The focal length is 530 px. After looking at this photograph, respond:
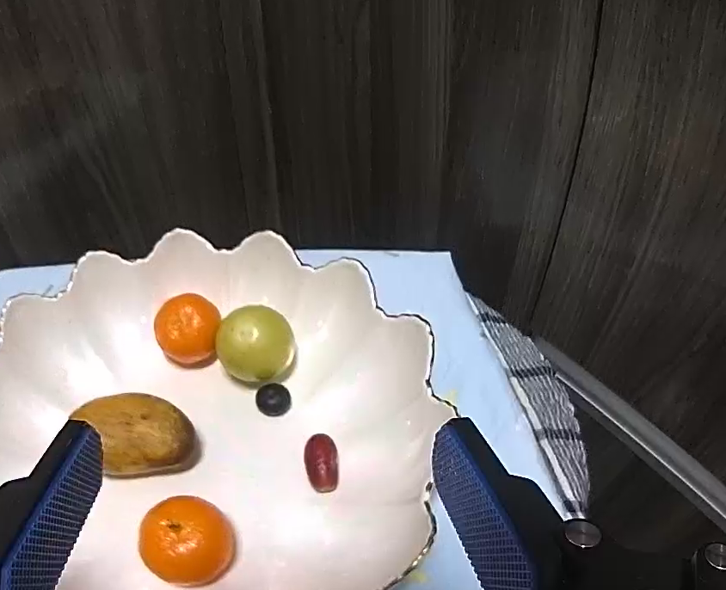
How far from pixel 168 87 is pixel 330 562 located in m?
0.48

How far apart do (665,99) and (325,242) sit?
1.482 feet

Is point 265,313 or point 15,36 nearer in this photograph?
point 265,313

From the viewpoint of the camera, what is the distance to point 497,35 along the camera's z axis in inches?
13.00

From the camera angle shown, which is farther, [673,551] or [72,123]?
[72,123]

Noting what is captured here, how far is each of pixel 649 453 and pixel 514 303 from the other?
0.578ft

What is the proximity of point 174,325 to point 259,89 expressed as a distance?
374 millimetres

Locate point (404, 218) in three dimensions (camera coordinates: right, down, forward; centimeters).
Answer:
(4.1, -7.3, 51.2)

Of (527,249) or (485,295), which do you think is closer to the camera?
(527,249)

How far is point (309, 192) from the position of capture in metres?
0.62

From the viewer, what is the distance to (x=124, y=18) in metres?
0.43

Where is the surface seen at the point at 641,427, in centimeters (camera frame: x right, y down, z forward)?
(23.1, 10.6, 38.1)

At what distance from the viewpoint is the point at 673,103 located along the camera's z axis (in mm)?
258

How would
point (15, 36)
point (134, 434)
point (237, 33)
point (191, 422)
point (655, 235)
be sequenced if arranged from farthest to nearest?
1. point (237, 33)
2. point (15, 36)
3. point (655, 235)
4. point (191, 422)
5. point (134, 434)

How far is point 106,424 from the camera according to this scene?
0.26 metres

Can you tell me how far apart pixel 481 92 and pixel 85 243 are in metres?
0.44

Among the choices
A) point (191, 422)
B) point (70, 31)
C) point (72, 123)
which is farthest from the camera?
point (72, 123)

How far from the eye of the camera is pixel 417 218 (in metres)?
0.49

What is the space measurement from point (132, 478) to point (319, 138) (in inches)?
15.95

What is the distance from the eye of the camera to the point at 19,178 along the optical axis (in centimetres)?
43.9

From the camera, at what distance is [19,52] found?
37.2 centimetres

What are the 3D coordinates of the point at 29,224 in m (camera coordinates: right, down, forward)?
(-0.346, -0.075, 0.472)

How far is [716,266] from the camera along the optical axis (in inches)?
11.01
